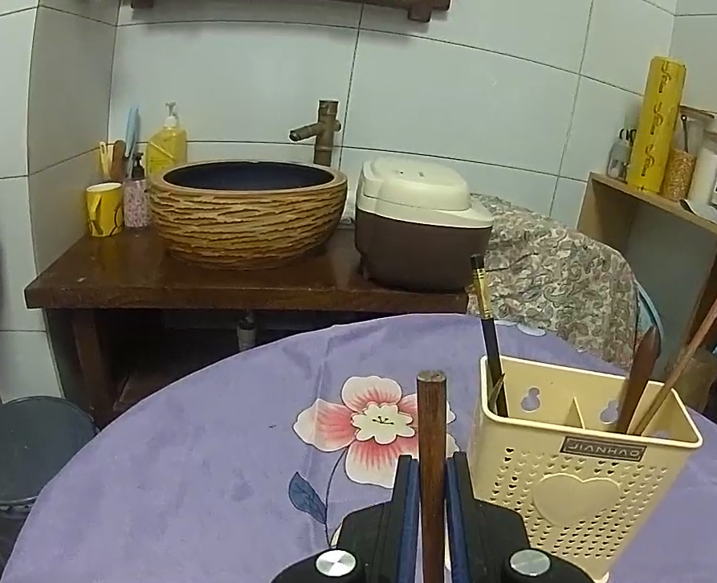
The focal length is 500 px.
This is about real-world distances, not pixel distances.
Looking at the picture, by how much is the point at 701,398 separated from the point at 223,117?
1.331 metres

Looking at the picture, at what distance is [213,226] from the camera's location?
0.775 m

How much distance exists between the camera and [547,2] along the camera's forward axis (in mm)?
1060

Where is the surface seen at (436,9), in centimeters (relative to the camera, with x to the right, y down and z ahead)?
(16.0, -68.3, 103.6)

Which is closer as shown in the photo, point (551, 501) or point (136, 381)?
point (551, 501)

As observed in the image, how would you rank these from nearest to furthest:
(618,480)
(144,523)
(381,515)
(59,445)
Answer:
(381,515)
(618,480)
(144,523)
(59,445)

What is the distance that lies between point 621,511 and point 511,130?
1116mm

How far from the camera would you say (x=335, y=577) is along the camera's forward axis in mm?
72

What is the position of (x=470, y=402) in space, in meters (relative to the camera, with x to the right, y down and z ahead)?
(0.120, 0.121, 0.516)

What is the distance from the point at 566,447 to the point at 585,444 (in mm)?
11

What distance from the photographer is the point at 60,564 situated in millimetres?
278

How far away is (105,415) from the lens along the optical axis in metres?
0.851

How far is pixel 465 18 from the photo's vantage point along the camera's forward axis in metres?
1.068

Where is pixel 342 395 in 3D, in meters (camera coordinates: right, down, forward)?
(-0.018, 0.109, 0.512)

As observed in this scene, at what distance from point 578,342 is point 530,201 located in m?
0.526

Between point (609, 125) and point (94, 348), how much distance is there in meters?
1.368

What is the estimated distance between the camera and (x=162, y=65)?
1028mm

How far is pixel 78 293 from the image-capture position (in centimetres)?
74.1

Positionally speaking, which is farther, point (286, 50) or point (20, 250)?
point (286, 50)

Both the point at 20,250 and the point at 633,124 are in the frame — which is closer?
the point at 20,250

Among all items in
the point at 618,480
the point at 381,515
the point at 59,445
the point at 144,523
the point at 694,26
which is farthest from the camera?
the point at 694,26

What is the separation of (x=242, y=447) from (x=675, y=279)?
47.31 inches

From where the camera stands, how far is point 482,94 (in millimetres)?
1154
